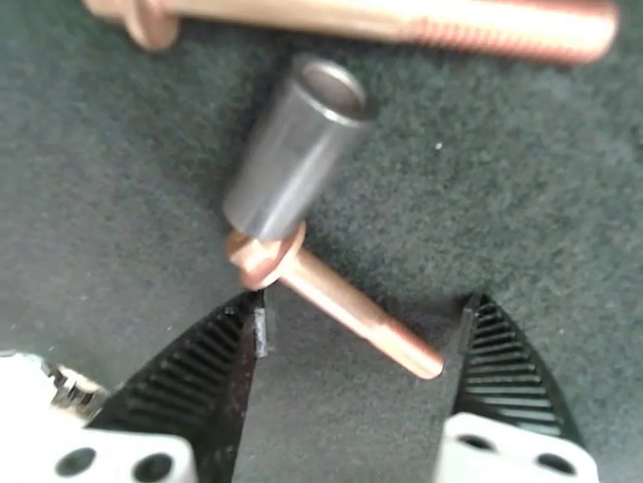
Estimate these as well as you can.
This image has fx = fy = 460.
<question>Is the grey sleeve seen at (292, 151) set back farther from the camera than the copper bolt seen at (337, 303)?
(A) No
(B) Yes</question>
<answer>(A) No</answer>
